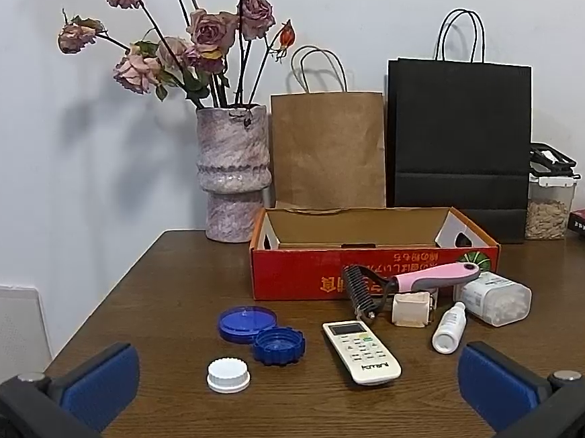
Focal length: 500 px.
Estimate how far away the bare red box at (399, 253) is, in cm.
65.5
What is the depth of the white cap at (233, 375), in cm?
46.4
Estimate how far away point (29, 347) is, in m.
1.079
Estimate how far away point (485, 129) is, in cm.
82.8
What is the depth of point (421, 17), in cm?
88.4
